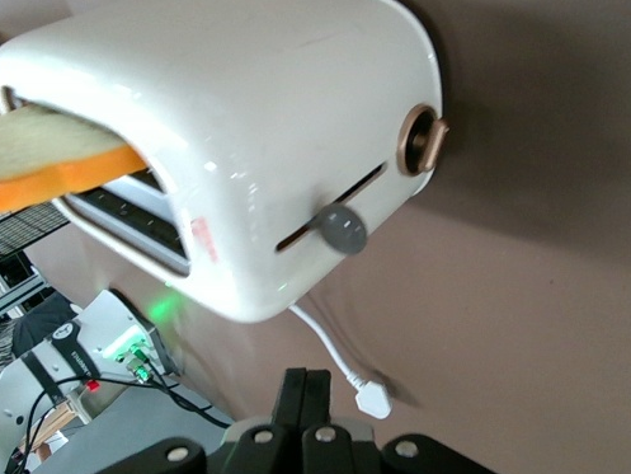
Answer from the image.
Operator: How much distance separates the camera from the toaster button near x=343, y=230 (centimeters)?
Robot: 20.6cm.
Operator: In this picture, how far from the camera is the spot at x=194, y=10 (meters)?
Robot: 0.255m.
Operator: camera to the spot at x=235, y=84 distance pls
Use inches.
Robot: 7.6in.
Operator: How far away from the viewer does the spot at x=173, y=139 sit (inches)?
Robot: 7.3in.
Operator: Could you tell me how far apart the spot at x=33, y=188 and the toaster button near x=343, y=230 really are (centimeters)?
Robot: 13.0cm.
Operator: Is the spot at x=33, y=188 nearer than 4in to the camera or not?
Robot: No.
